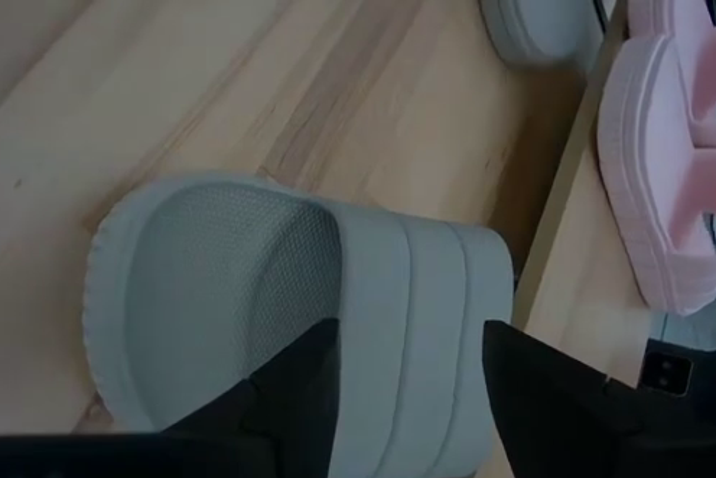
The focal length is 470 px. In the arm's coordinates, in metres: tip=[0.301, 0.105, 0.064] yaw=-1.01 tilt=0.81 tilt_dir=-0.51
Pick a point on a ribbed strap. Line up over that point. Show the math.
Ribbed strap: pixel (412, 347)
Spot straight below the gripper: (281, 324)
Error right in the image ~ 0.028 m
Error up in the image ~ -0.006 m
Image right, in the arm's axes = (cos(yaw), sin(yaw)) = (cos(-1.01), sin(-1.01)) = (0.532, -0.847)
Image up, in the arm's axes = (-sin(yaw), cos(yaw)) = (0.847, 0.532)
Move = error right * image right + error up * image up = 0.028 * (0.532, -0.847) + (-0.006) * (0.847, 0.532) = (0.010, -0.027) m
Target = tip + move = (0.301, 0.105) + (0.010, -0.027) = (0.311, 0.078) m
Length of the move = sqrt(0.010**2 + (-0.027)**2) = 0.029 m
Already lined up (within 0.02 m)? 0.029 >= 0.02, so no
